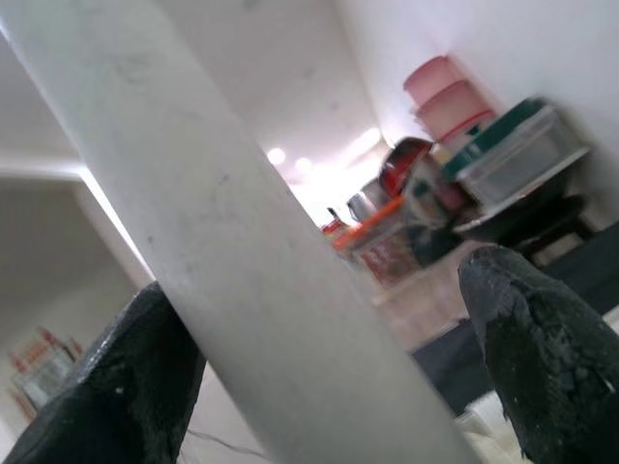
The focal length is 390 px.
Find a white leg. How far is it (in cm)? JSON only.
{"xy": [232, 250], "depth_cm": 6.5}
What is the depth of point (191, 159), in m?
0.07
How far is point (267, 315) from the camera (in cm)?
6.4
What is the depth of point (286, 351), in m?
0.06
